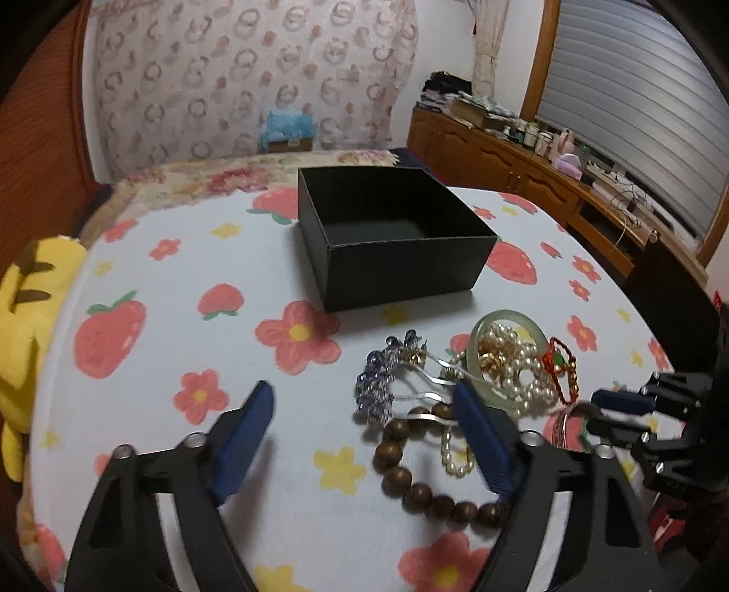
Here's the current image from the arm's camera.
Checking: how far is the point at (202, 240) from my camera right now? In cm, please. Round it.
23 cm
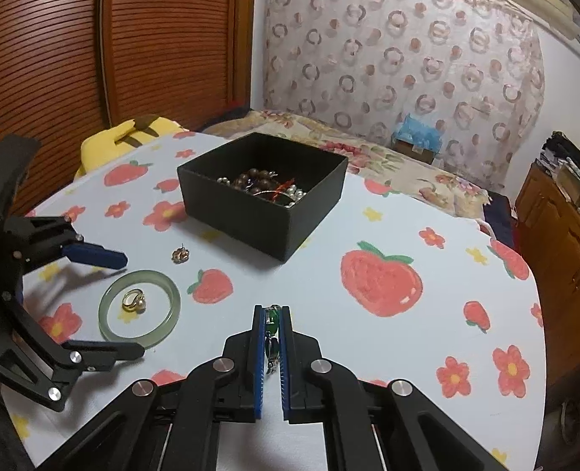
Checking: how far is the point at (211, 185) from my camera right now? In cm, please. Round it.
21 cm
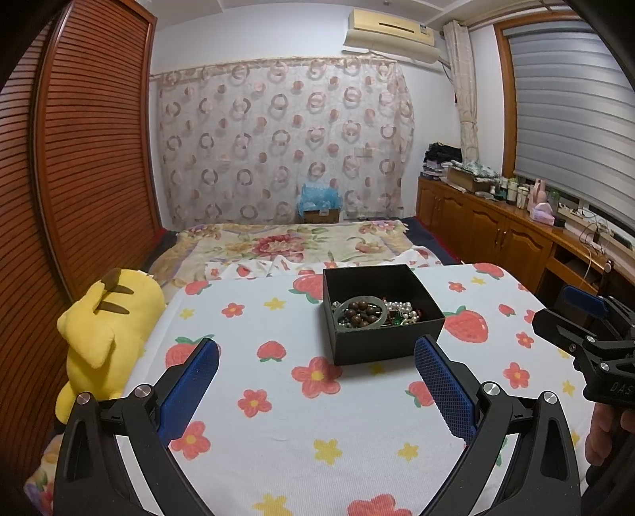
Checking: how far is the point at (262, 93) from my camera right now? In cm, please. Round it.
160 cm
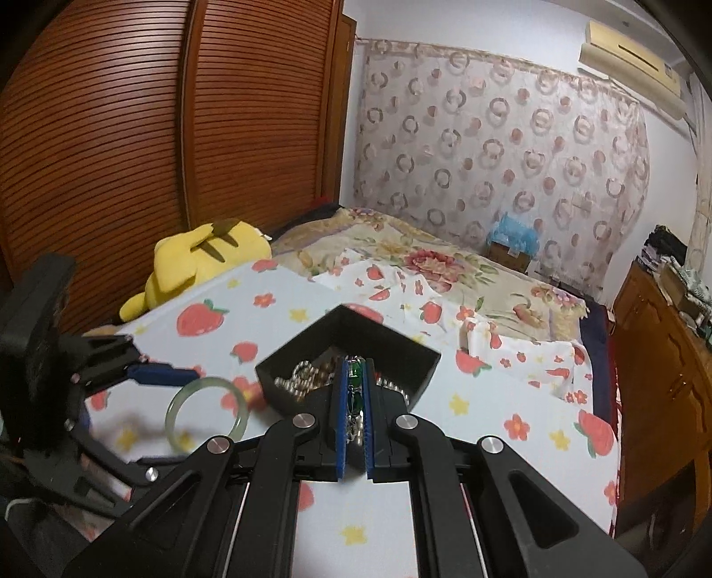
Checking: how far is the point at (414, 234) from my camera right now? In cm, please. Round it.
138 cm
